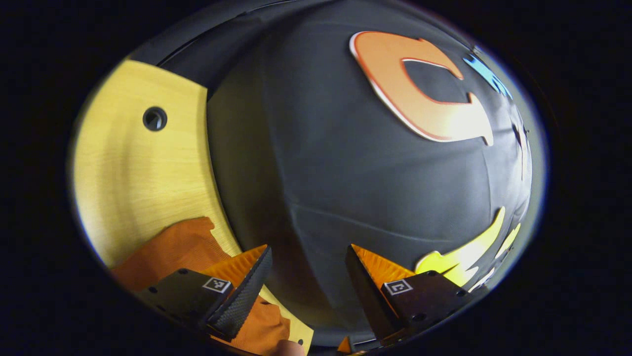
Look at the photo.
So how far away from us is the point at 304,101 in this picture? Answer in inches. Tell me briefly.
7.4 inches.
Estimate the distance between the camera and the point at 412,131. Answer in inches. Tell me briefly.
Roughly 6.6 inches.
How much distance separates the camera from the point at 381,149? Answer in inches. Tell me briefly.
Close to 7.0 inches.
i need the depth for the point at 372,108
Answer in inches. Tell me briefly.
Depth: 6.7 inches.
What depth would a depth sensor at the camera report for the point at 365,273? Answer in inches. Tell me briefly.
Somewhere near 3.6 inches.
